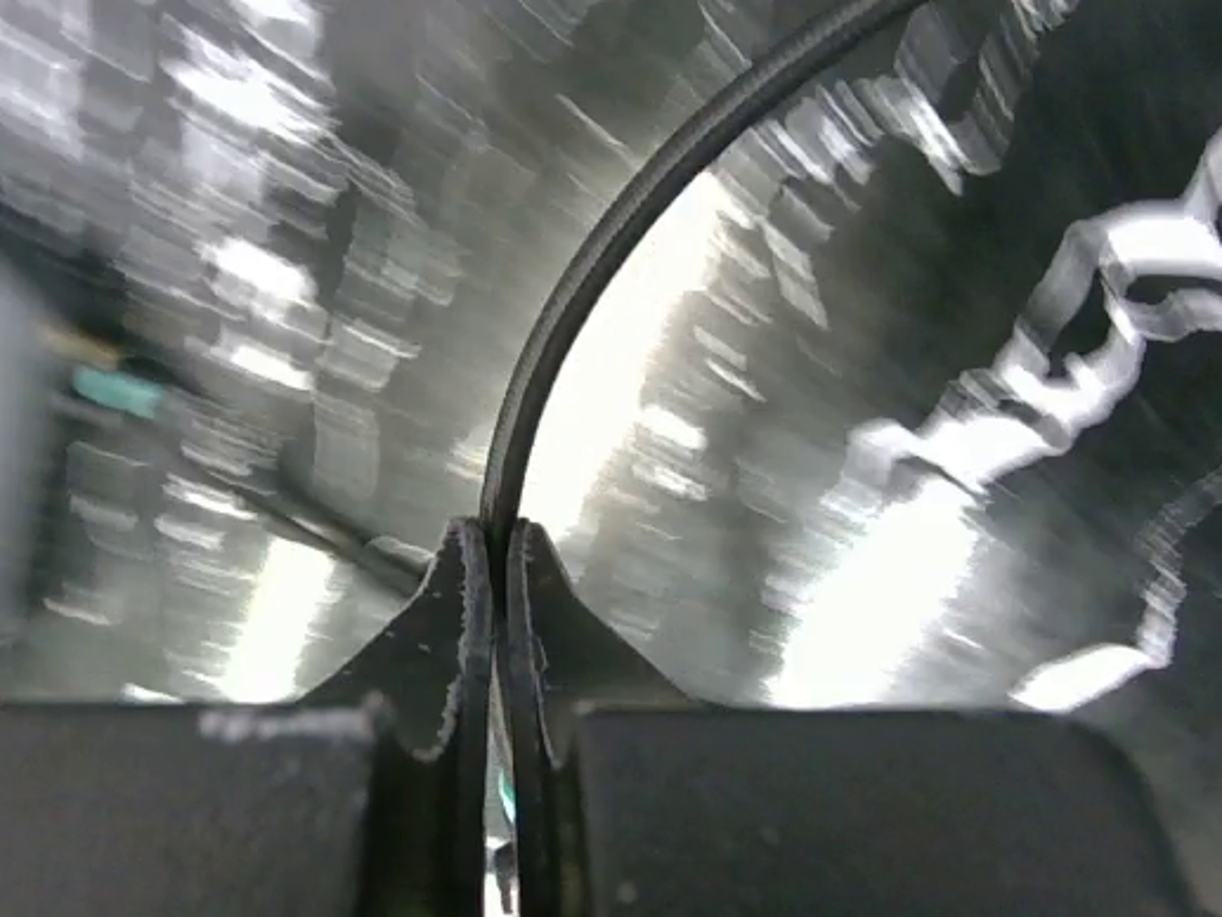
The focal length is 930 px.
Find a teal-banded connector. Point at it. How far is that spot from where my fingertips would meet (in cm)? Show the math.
Where the fingertips would meet: pixel (501, 539), depth ≈ 14.9 cm
Teal-banded connector: pixel (117, 391), depth ≈ 33.7 cm
Forward = object depth - fingertip depth = 33.7 - 14.9 = 18.8 cm
Right of the fingertips ≈ -14.3 cm
Down from the fingertips ≈ -3.0 cm
Straight-line distance = √(forward² + right² + down²) = √(18.8² + (-14.3)² + (-3.0)²) = 23.8 cm
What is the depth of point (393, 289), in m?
0.263
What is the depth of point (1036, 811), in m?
0.031
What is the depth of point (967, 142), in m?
0.174
